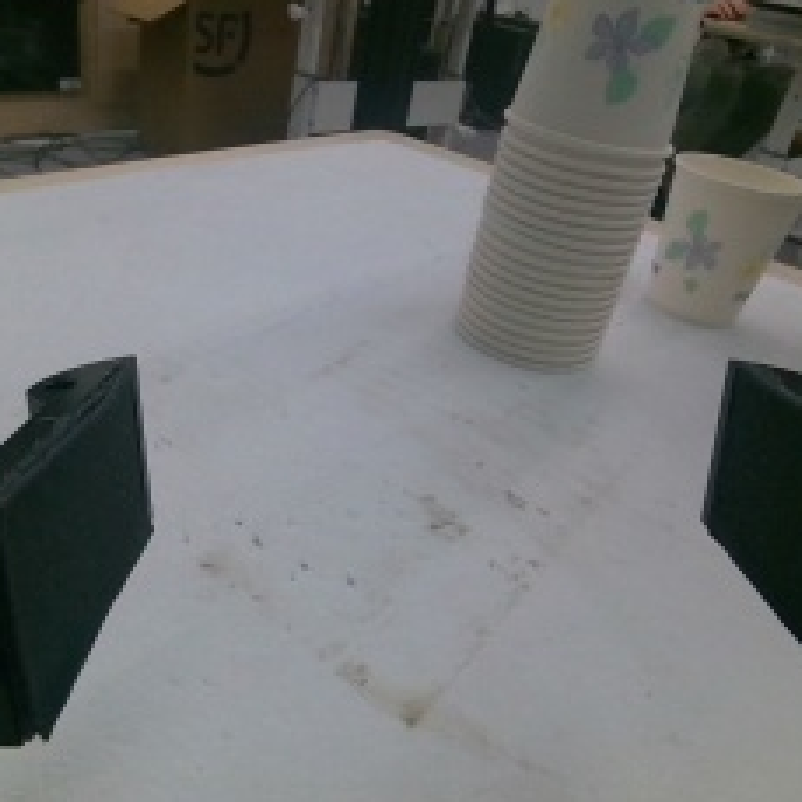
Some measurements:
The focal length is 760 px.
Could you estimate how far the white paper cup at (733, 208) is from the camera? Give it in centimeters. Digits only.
39
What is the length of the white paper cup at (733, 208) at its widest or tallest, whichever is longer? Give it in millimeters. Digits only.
100
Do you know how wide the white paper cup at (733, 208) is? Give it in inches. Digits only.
2
